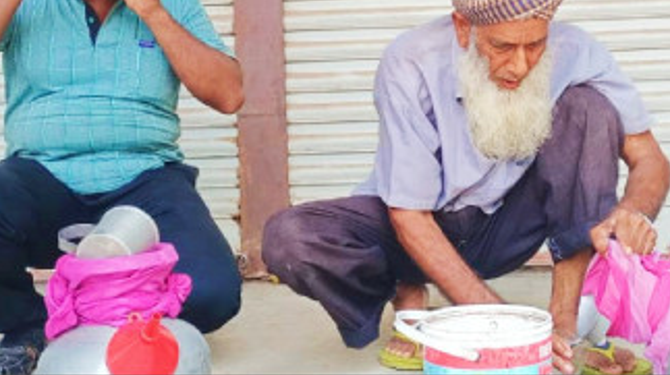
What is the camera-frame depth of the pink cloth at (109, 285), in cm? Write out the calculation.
Edges: (44, 303), (189, 277)
Real size parallel to the image plane ≈ 30.2 cm
Size in the image = √((189 - 44)² + (303 - 277)²) = 147 px
Focal length ≈ 1260 px
Depth = focal length × real size / size in the image = 1260 × 30.2 / 147 = 258.9 cm
